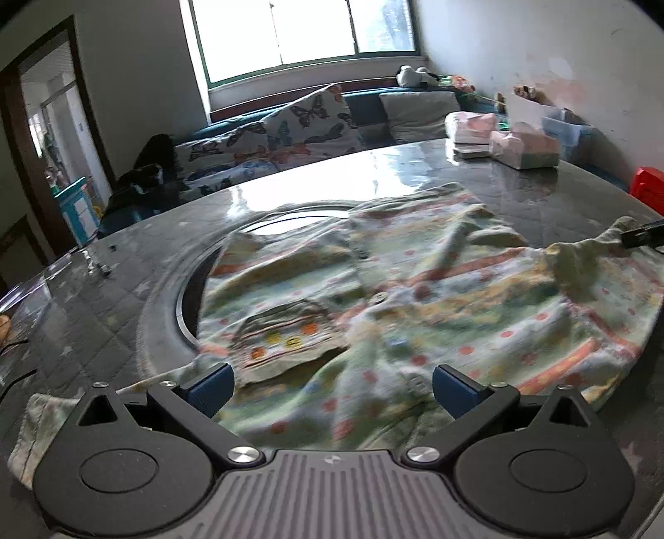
Operator: Guess how far the surface at column 108, row 269 is from the lens.
Robot: 39.0 centimetres
Operator: Find the depth of the surface at column 369, row 40.
Robot: 219.5 centimetres
Operator: Estimate depth: the surface at column 152, row 210.
Robot: 133.2 centimetres
Operator: Find the depth of the surface at column 435, row 420.
Robot: 15.1 centimetres
